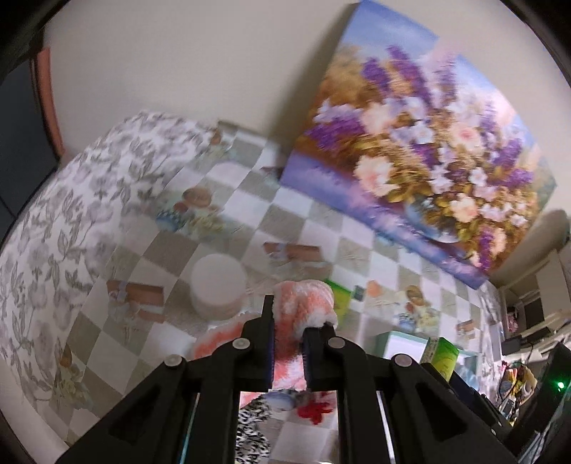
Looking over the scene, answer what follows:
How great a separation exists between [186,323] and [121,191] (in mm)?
273

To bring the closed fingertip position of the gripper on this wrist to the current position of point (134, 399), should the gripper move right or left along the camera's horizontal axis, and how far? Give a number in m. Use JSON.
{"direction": "left", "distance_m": 0.047}

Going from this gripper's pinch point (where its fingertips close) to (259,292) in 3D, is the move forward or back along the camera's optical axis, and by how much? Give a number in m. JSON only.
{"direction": "forward", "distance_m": 0.169}

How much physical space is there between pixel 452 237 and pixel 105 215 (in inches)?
26.89

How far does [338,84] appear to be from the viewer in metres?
0.274

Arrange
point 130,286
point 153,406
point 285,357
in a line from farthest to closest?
point 130,286
point 285,357
point 153,406

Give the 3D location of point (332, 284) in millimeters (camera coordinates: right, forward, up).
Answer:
(69, 306, -56)

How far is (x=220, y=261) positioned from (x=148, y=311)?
148 millimetres

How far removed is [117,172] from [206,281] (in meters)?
0.354

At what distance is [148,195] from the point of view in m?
0.326

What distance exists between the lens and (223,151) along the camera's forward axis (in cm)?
42.5

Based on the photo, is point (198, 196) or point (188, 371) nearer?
point (188, 371)

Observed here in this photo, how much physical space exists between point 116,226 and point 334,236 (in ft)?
1.241

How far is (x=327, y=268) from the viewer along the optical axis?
34.6 cm

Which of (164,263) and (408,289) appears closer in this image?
(164,263)

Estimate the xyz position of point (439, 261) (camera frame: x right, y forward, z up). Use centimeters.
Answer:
(36.2, 41.7, -3.9)

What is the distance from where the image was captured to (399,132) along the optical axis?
29.5cm

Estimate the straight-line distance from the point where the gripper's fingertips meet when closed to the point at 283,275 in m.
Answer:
0.191

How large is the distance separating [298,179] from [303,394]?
1.168 ft

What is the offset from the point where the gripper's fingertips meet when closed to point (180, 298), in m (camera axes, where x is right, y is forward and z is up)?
(-0.139, 0.133, -0.036)

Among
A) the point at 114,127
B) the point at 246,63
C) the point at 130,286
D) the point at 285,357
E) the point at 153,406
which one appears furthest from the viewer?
the point at 114,127

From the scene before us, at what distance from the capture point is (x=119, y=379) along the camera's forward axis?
0.181 meters

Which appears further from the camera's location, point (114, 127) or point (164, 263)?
point (114, 127)

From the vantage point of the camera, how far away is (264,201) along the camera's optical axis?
38.2cm

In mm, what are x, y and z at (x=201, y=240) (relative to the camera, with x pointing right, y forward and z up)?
(-125, 314, 8)

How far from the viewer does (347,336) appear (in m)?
0.297

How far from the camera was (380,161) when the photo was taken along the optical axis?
33.6 cm
